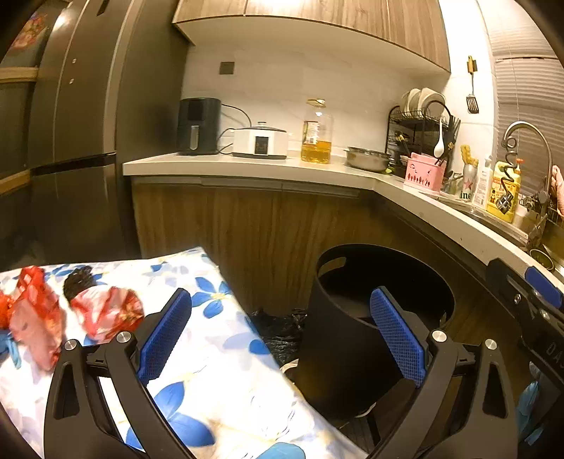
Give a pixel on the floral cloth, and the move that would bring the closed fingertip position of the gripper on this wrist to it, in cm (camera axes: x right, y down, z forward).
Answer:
(219, 353), offset (-7.5, 11.4, 9.8)

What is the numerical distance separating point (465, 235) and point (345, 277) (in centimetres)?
26.1

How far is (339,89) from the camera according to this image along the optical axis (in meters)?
1.083

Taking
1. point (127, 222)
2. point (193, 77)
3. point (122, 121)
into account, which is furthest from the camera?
point (193, 77)

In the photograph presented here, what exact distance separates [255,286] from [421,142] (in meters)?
1.048

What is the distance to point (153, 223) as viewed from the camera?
785 mm

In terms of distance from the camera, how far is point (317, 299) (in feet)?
0.867

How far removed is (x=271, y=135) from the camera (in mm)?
902

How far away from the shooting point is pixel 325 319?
0.243 m

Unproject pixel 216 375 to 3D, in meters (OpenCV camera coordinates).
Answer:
(-0.071, 0.160, 0.196)

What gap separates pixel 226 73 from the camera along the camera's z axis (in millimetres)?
1020

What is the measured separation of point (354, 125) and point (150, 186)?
1.160 metres

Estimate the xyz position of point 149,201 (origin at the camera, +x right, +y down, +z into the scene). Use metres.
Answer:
(-0.519, -0.118, 0.746)

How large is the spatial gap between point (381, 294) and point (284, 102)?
127.3cm

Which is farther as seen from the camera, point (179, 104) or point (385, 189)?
point (179, 104)

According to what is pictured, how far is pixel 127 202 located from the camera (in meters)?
0.731

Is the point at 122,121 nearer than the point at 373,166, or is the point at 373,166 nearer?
the point at 122,121

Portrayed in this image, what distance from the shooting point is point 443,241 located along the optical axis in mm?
404
